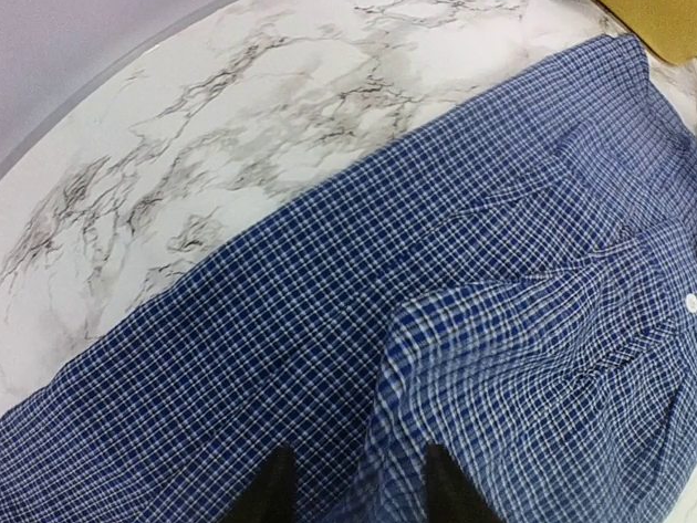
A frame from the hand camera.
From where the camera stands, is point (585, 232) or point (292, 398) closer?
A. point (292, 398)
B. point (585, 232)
A
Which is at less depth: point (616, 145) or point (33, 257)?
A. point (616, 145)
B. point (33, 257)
B
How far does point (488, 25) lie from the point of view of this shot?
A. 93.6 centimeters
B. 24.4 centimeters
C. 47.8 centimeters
B
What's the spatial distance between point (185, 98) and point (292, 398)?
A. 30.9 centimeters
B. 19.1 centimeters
B
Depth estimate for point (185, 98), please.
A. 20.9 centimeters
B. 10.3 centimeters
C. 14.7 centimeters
A
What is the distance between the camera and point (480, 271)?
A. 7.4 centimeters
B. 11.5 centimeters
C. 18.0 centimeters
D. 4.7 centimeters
C
